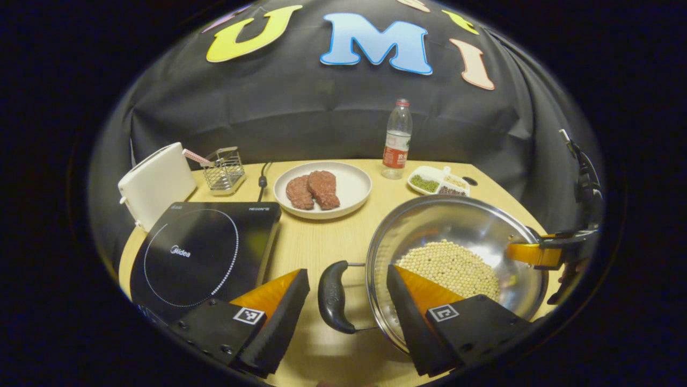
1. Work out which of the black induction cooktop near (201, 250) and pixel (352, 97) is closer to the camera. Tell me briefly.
The black induction cooktop near (201, 250).
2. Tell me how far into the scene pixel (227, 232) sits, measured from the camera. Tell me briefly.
Maybe 20.9 centimeters.
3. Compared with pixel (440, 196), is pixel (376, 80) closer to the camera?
no
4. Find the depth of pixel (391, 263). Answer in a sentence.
I'd estimate 21.1 centimeters.
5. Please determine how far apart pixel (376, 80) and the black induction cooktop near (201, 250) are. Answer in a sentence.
That's roughly 62.2 centimeters.
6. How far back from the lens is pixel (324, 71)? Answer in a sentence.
I'd estimate 37.5 centimeters.
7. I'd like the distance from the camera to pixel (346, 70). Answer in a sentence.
The camera is 38.0 centimeters from pixel (346, 70).
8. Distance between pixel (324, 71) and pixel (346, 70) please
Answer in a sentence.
I get 6.6 centimeters.
